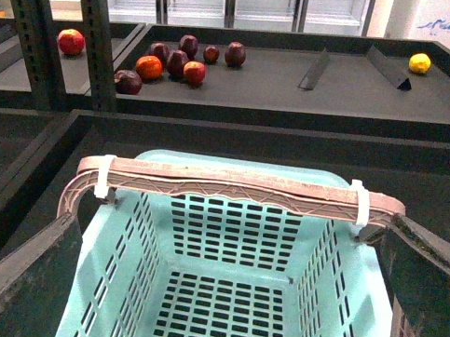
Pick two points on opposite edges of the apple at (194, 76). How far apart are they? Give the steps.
Physical size ~ 7.8 cm
Edge pixels: (194, 61), (194, 86)
Size in the image = 86 - 61 = 25 px
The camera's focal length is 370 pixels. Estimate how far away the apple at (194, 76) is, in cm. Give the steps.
Depth = focal length * physical size / size in the image = 370 * 7.8 / 25 = 115.4 cm
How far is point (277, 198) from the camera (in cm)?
28.4
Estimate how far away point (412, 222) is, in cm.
9.3
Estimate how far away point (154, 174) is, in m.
0.305
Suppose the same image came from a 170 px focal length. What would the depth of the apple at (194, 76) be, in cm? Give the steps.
Depth = focal length * physical size / size in the image = 170 * 7.8 / 25 = 53.0 cm
